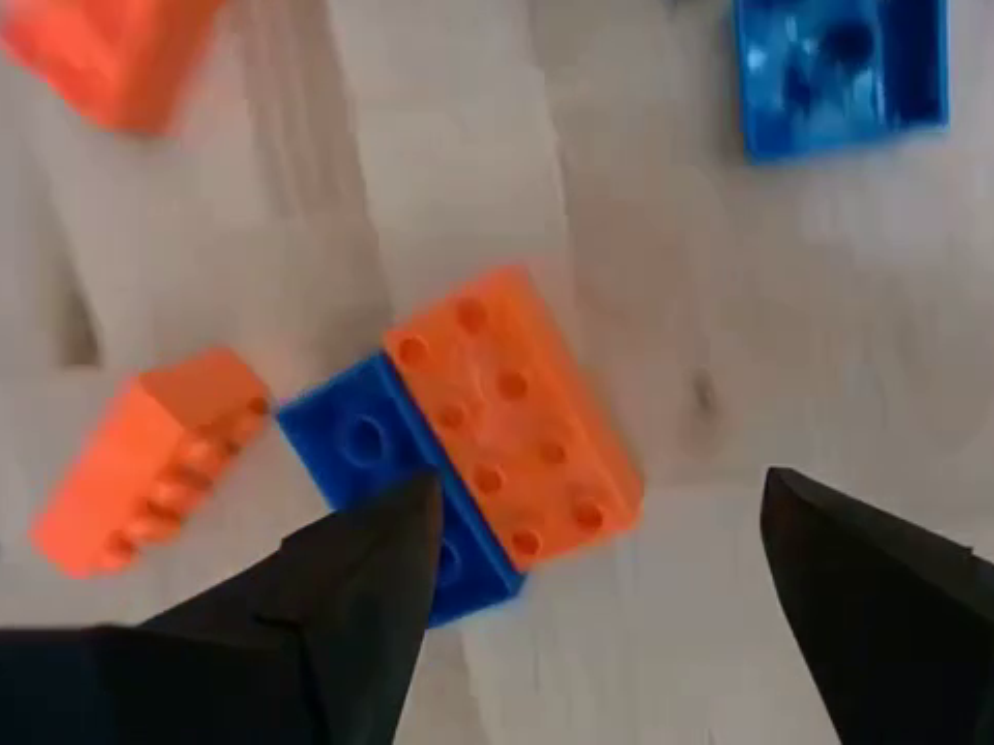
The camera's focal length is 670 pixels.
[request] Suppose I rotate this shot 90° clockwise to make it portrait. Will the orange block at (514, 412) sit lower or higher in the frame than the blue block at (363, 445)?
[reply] lower
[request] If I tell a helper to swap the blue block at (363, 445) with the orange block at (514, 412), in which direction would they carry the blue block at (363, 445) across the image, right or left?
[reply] right
